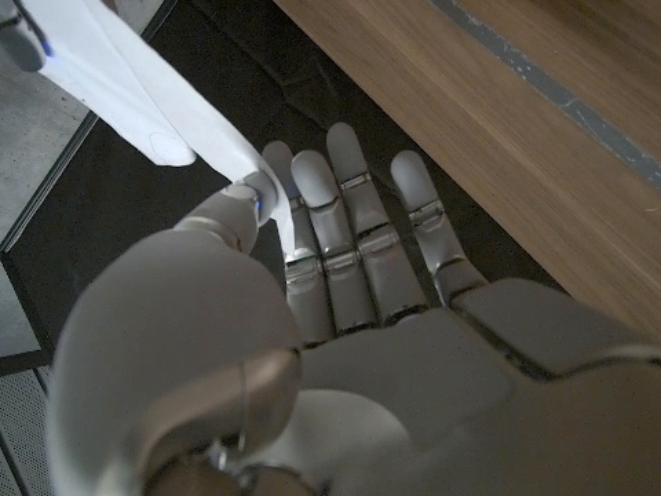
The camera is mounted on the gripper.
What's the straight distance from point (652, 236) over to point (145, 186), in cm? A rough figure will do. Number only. 79
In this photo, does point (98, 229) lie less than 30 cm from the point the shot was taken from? no
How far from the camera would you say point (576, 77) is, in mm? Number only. 221
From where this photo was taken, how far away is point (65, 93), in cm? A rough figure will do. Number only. 73
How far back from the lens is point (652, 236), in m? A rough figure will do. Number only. 0.27
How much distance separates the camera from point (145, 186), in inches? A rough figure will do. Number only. 26
